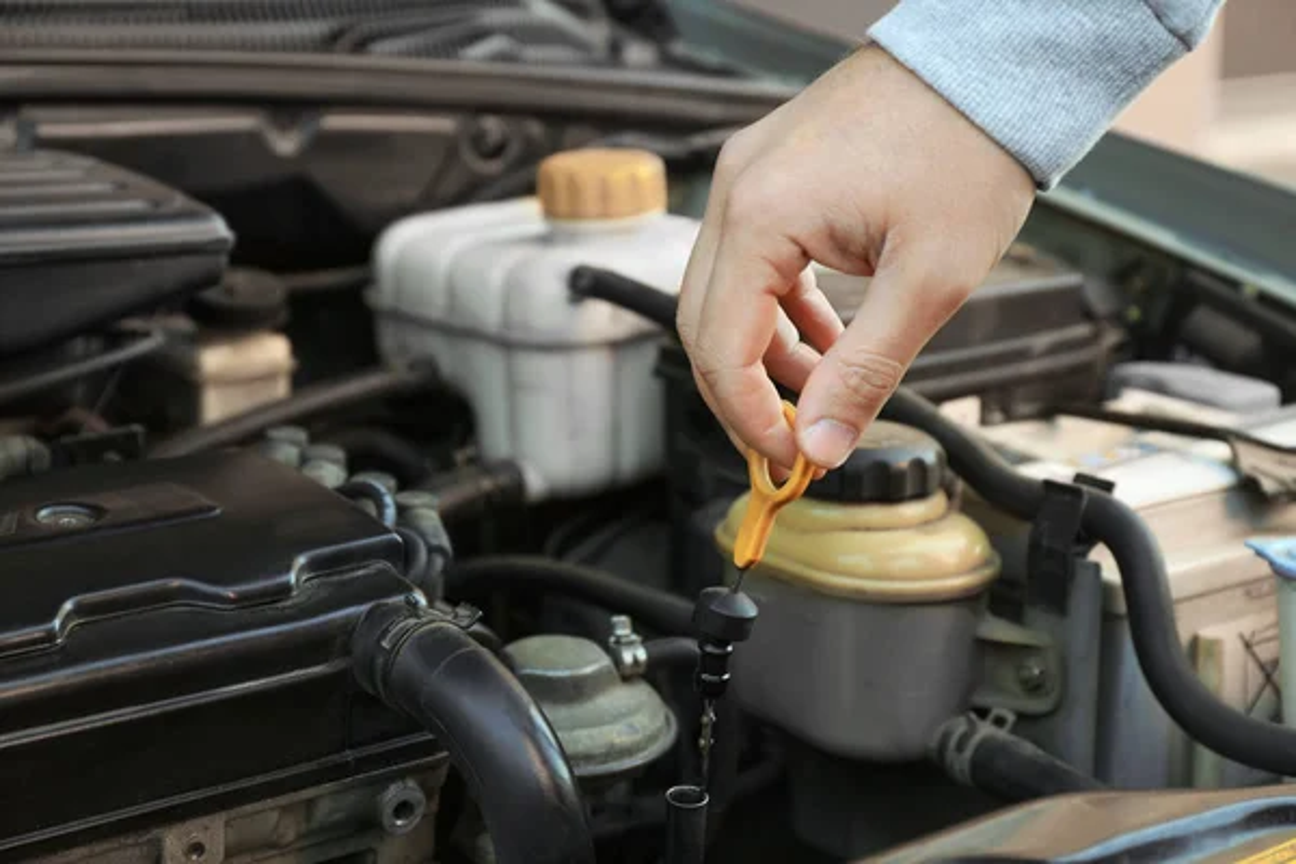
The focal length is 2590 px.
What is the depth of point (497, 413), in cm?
126.5
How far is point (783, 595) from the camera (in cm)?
107.2
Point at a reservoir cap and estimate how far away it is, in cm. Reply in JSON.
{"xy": [886, 467], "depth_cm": 105.0}
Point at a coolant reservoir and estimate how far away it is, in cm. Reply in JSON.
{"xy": [534, 318], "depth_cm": 123.5}
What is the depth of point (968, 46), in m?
0.796
